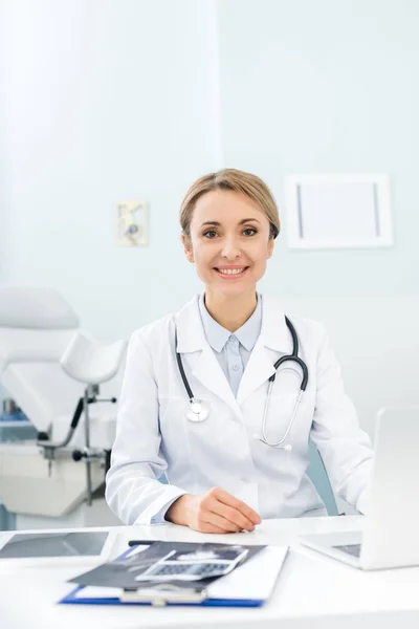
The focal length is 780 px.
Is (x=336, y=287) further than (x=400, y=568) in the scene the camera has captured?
Yes

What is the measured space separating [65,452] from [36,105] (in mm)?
1747

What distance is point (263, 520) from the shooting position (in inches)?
44.8

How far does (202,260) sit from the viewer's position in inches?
59.9

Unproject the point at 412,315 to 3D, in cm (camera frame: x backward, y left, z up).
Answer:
(-260, -68, 0)

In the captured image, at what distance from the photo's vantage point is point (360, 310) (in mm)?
2635

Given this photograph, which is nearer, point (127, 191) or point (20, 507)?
point (20, 507)

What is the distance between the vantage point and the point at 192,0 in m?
3.67

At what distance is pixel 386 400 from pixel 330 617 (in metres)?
1.86

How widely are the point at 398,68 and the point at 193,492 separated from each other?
7.27 feet

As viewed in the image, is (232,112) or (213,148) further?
(213,148)

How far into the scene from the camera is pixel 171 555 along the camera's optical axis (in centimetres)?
86

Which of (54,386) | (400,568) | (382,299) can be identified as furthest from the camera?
(54,386)

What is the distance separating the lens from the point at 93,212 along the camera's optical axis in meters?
3.65

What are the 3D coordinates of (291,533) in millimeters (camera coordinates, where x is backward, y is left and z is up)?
(-1033, -109, -290)

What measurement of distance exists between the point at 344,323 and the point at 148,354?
4.15ft

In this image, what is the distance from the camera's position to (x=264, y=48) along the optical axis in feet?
10.0

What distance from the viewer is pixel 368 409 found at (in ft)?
7.89

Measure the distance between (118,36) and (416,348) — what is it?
2115 millimetres

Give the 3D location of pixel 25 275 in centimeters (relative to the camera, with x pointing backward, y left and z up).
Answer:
(-365, 86, 18)

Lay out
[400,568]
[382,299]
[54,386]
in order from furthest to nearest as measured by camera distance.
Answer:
[54,386]
[382,299]
[400,568]

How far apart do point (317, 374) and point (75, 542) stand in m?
0.68

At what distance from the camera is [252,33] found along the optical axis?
306 cm
